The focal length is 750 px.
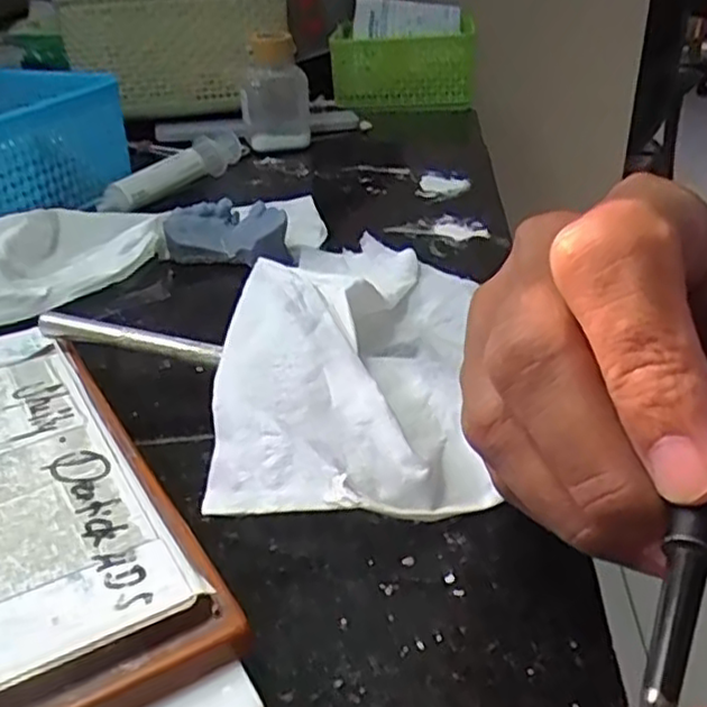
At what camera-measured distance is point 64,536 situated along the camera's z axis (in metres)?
0.162

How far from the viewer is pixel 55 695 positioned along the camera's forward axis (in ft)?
0.444

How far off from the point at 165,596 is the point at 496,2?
3.595 ft

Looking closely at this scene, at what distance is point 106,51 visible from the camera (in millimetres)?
483

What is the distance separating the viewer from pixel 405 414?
228 mm

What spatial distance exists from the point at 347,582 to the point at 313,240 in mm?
211

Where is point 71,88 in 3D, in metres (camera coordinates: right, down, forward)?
(-0.139, -0.131, 0.369)

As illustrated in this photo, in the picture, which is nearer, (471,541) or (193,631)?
(193,631)

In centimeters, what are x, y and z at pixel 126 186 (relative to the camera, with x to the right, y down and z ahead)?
(-12.1, -8.9, 39.7)

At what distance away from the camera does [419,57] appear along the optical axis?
67.3 cm

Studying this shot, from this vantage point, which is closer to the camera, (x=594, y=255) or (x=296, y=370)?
(x=594, y=255)

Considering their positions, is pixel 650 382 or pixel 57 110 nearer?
pixel 650 382

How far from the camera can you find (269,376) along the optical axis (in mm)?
210

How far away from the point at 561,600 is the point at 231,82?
1.576ft

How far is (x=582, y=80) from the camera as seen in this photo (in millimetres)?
1192

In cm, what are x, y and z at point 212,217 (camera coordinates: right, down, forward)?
(-6.5, -6.3, 34.2)

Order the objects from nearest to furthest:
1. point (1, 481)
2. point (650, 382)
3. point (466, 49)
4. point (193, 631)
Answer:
1. point (650, 382)
2. point (193, 631)
3. point (1, 481)
4. point (466, 49)

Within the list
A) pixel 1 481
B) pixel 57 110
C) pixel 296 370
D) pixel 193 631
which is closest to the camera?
pixel 193 631

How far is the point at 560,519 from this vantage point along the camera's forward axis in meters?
0.145

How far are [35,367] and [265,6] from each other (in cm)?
40.5

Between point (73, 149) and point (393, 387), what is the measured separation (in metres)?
0.241

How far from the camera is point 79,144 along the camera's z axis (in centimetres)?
38.2

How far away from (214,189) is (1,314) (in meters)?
0.194
